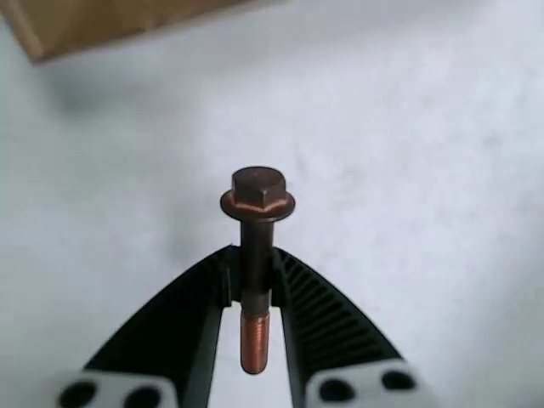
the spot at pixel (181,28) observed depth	5.4 in.
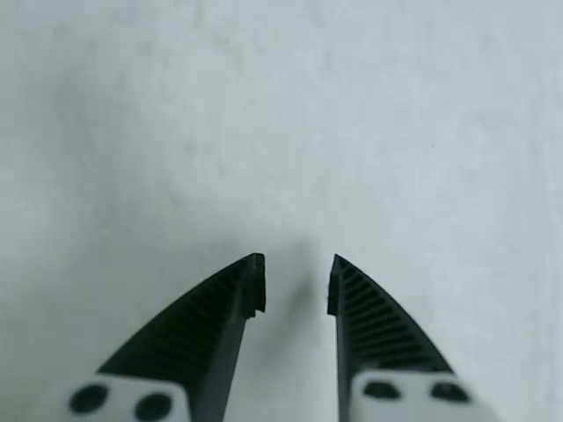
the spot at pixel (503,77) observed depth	5.6 in.
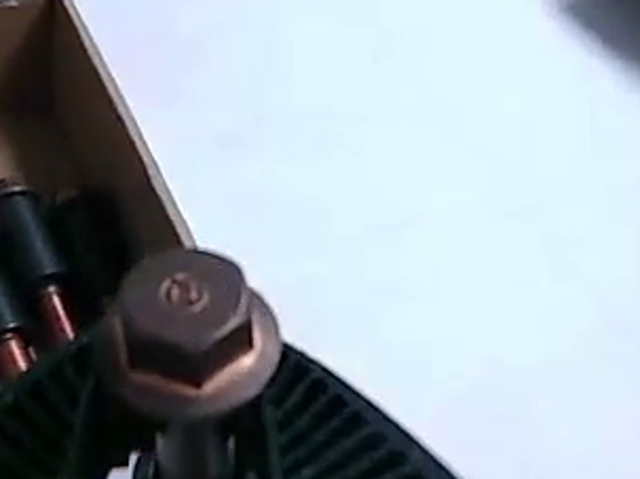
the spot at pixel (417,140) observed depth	15.3 in.
